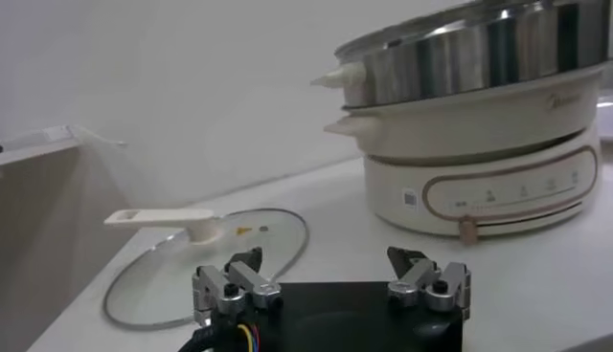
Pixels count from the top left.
farther from camera (point (390, 57) vs point (353, 155)) - Point (353, 155)
foreground pick, point (463, 143) vs point (70, 231) - Point (463, 143)
point (206, 254) compared to point (415, 101), nearer - Point (415, 101)
depth reading for point (452, 245) - 33.6 centimetres
